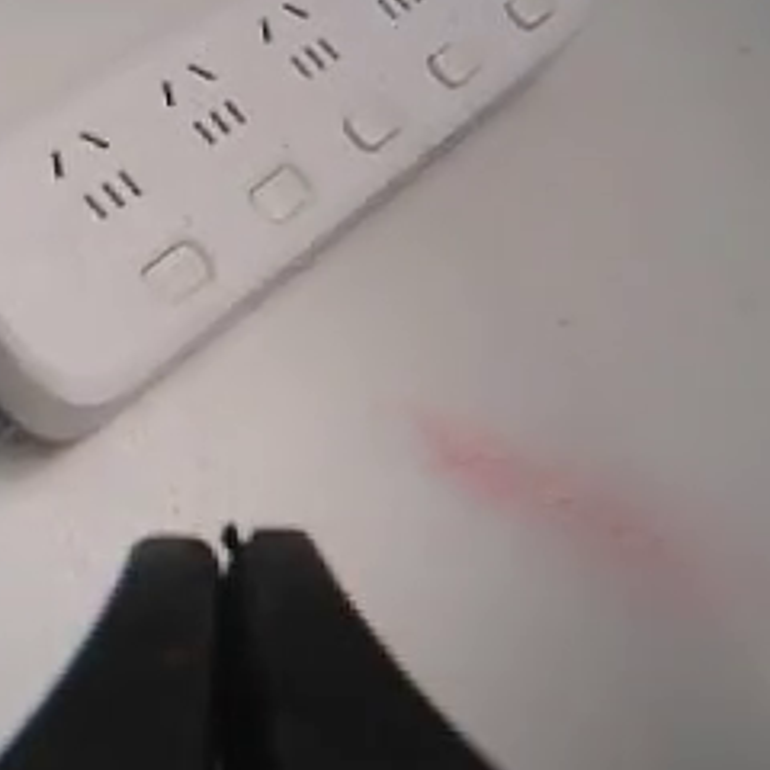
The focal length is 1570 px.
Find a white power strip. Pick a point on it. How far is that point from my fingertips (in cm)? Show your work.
Where the fingertips would meet: pixel (228, 712), depth: about 12.0 cm
White power strip: pixel (235, 155), depth: about 42.7 cm
Forward = object depth - fingertip depth = 42.7 - 12.0 = 30.7 cm
Right of the fingertips: about 0.6 cm
Down from the fingertips: about -6.9 cm
Distance = sqrt(forward^2 + right^2 + down^2) = sqrt(30.7^2 + 0.6^2 + (-6.9)^2) = 31.5 cm
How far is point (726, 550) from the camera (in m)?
0.473
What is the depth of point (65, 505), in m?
0.386
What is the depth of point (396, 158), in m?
0.453
